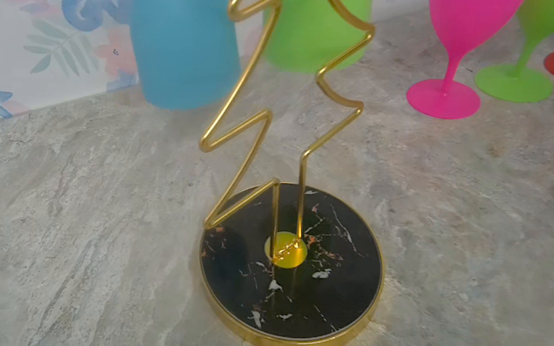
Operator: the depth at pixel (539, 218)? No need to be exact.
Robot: 17 inches
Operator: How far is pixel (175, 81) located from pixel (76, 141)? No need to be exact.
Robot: 11 inches
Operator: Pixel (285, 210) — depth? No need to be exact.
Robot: 15 inches
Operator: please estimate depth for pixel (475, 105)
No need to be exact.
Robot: 21 inches
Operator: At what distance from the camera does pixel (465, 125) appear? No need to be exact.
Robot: 20 inches
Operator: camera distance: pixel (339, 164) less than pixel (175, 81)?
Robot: nope
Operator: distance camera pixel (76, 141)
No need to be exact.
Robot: 19 inches
